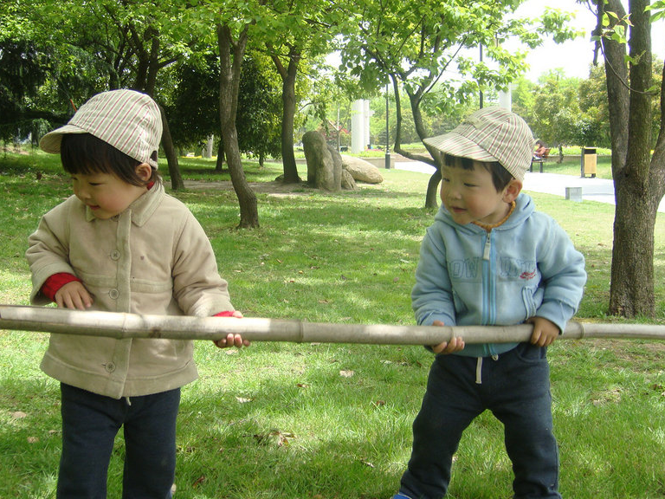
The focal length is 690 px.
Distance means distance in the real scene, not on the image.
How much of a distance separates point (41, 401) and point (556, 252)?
2.94 metres

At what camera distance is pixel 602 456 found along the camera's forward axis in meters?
3.52

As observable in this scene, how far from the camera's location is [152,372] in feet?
7.72

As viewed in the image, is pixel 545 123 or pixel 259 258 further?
pixel 545 123

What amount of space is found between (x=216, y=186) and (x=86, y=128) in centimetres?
1903

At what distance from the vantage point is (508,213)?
2747mm

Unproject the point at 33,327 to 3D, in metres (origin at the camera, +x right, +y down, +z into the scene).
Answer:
(-0.84, 0.22, 1.89)

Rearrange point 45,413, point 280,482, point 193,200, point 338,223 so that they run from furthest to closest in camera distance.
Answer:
point 193,200, point 338,223, point 45,413, point 280,482

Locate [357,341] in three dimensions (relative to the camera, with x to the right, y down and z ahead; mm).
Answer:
(82, 311, 2346)

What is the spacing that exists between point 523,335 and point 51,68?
2076 centimetres

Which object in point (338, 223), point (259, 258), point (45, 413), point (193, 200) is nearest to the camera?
point (45, 413)

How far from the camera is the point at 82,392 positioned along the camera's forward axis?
230 centimetres

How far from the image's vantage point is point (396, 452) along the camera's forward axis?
11.5ft

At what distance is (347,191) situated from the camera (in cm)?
2182

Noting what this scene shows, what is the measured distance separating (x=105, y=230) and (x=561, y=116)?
41.0 metres

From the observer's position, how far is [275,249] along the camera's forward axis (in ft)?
33.4

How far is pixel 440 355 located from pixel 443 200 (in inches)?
23.9

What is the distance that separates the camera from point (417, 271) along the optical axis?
2.83m

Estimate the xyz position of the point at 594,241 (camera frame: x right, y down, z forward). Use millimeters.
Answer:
(4546, -143, 12386)

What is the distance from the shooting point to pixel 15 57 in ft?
65.3

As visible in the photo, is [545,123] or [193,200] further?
[545,123]

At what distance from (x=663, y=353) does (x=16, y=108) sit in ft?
65.2

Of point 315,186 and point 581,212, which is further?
point 315,186
